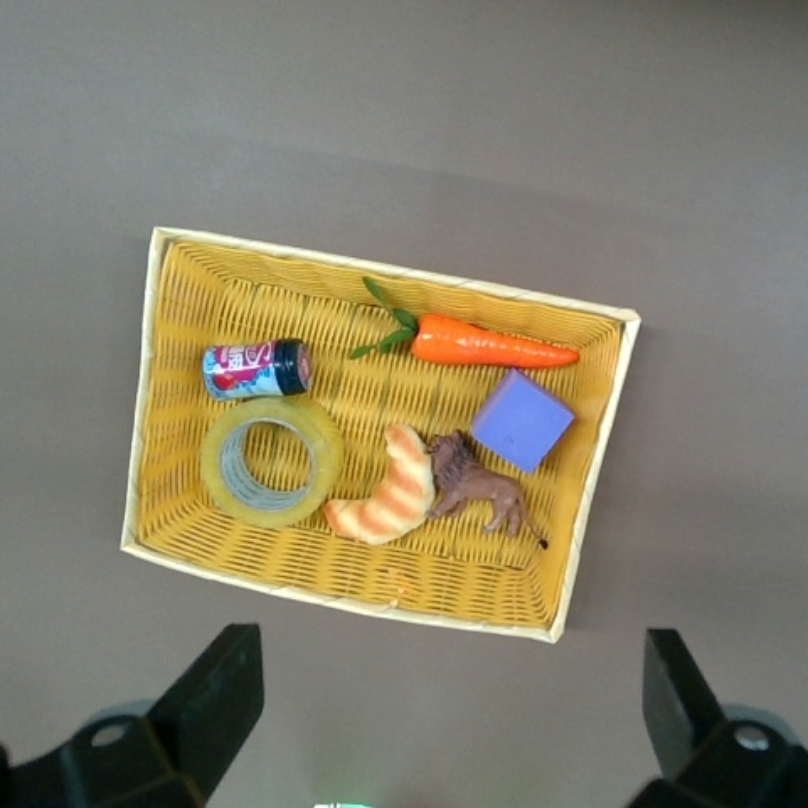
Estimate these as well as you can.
The physical width of the yellow basket at (219, 290) comes out to 0.382 meters.
The tape at (253, 504) has a width of 0.116 meters.
The estimated depth of the tape at (253, 504) from the camera is 0.561 meters.
